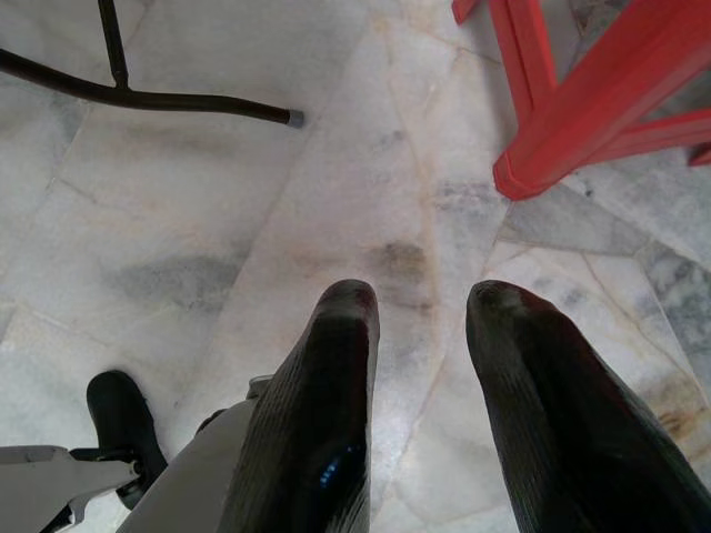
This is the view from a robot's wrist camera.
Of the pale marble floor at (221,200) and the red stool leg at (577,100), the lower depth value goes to the red stool leg.
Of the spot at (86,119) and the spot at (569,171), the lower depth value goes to the spot at (569,171).
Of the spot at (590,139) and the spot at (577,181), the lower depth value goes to the spot at (590,139).
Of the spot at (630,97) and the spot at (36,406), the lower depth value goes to the spot at (630,97).
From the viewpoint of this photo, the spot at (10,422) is 25.4 inches away.
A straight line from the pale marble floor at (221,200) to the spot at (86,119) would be 9.9 inches long.
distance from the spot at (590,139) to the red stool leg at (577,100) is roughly 2.0 inches
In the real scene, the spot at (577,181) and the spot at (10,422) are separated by 35.9 inches, point to point.
